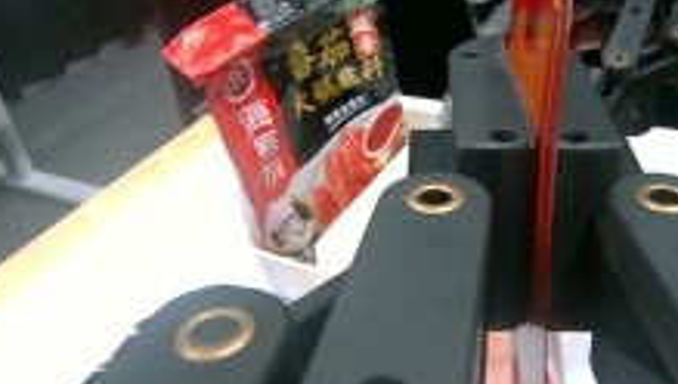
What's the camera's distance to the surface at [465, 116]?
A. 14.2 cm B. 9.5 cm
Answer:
B.
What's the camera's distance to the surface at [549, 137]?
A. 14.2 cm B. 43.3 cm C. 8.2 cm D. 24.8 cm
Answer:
C.
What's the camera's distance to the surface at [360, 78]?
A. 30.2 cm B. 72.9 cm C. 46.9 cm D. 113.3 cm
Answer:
C.
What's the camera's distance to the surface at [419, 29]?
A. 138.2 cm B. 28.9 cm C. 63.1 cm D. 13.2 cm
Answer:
A.
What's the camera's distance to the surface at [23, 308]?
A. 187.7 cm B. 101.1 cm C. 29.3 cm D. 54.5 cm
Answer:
D.
